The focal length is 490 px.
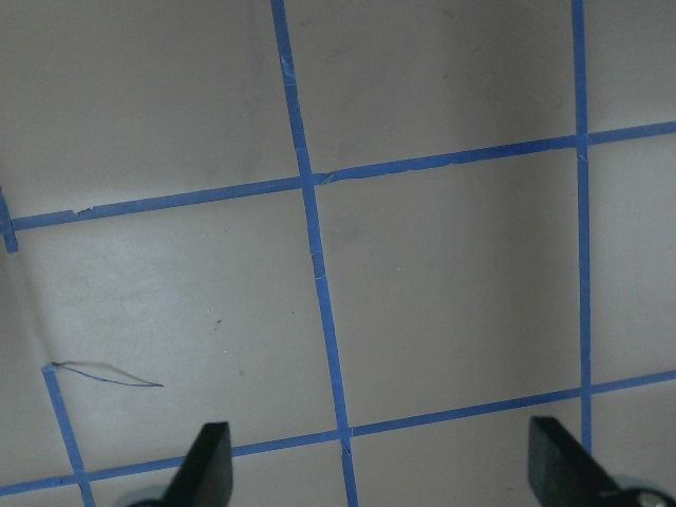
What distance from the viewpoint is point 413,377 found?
45.8 centimetres

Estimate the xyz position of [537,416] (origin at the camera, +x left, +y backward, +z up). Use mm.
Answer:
(-192, -479, -159)

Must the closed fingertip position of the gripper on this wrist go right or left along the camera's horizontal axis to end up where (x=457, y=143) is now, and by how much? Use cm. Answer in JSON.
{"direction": "right", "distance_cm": 8.7}

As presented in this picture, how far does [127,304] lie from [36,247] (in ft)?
0.277

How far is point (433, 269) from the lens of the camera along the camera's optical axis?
1.427ft

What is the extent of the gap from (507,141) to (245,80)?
22.1 cm

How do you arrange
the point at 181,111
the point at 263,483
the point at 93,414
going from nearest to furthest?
the point at 181,111 → the point at 93,414 → the point at 263,483

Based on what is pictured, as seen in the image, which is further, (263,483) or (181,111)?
(263,483)

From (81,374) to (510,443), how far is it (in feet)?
1.331

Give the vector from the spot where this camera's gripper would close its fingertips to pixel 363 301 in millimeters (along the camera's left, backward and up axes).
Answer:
(-9, -276, 15)

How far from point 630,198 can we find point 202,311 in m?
0.390

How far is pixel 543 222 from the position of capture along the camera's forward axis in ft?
1.423

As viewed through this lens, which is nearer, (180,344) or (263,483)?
(180,344)

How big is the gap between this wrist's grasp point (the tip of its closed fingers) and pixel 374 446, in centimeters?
33.7

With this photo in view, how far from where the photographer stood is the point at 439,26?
15.28 inches

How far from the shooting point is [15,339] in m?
0.416

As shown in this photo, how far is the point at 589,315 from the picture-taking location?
45.9 cm

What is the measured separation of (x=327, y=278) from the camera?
1.405 ft

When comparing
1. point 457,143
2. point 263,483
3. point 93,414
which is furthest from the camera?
point 263,483

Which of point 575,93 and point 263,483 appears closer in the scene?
point 575,93

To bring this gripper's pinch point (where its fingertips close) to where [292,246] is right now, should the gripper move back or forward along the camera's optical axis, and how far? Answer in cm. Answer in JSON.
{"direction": "forward", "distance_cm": 25.9}

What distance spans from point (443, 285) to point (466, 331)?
1.98 inches

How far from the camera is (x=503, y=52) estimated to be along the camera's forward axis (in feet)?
1.302

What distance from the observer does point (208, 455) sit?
0.125 meters

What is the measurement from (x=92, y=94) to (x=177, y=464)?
0.331 m

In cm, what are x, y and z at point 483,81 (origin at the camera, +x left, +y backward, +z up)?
(-11.7, -40.1, 14.0)

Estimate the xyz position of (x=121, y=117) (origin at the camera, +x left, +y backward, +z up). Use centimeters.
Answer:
(17.0, -38.3, 10.6)
